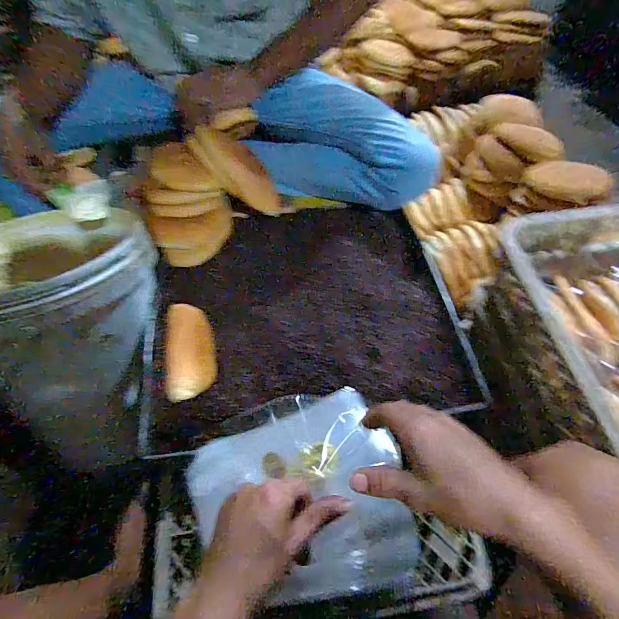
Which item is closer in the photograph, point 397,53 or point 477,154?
point 477,154

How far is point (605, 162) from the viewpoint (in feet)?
4.526

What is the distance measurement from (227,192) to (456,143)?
2.608 feet

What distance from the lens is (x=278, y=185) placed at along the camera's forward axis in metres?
0.711

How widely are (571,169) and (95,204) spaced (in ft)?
3.062

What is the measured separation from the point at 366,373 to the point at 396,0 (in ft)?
5.153

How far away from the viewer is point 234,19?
0.655 metres

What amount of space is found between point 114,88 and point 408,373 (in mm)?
727

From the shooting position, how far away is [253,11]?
0.652 meters

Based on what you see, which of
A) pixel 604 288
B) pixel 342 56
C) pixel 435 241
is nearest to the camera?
pixel 604 288

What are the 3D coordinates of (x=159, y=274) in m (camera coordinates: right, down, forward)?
(-0.246, -0.057, 0.630)

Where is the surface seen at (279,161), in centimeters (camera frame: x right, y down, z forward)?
(-5.4, -27.2, 70.4)

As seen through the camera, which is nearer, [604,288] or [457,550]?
[457,550]

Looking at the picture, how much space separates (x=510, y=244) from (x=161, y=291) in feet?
1.720

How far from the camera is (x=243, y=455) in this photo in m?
0.474

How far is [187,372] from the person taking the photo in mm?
503

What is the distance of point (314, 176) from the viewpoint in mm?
702

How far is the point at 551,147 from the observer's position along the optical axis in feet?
2.823

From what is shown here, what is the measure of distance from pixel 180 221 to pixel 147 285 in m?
0.131

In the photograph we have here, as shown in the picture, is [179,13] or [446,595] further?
[179,13]

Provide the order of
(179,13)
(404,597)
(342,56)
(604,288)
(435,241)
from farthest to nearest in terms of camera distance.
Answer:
1. (342,56)
2. (435,241)
3. (179,13)
4. (604,288)
5. (404,597)

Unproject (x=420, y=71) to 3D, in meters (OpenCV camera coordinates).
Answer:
(0.367, -0.792, 1.277)

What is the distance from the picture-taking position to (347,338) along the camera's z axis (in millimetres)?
593
